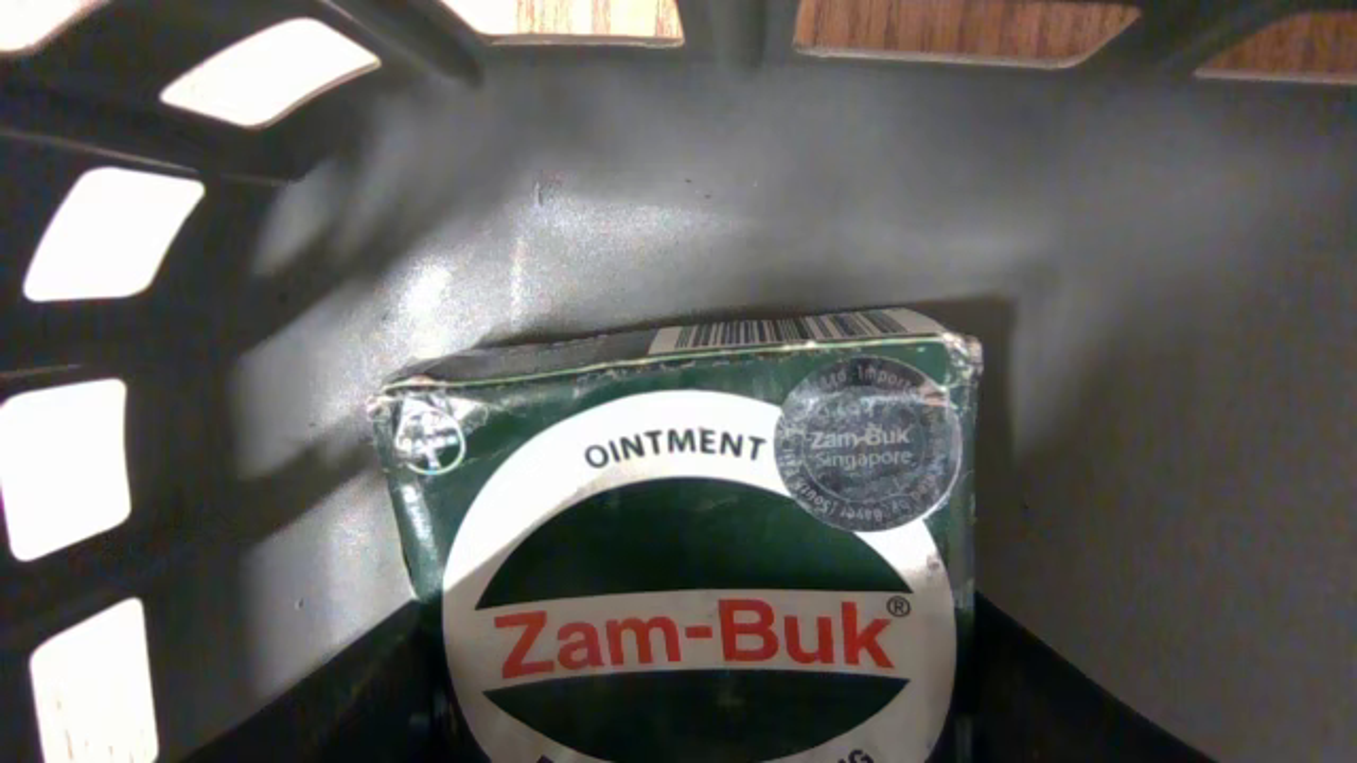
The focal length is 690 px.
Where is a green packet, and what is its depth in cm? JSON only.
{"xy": [681, 490], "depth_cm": 7.0}
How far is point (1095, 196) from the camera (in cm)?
8.6
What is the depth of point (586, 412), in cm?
6.9
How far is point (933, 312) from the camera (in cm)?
9.0
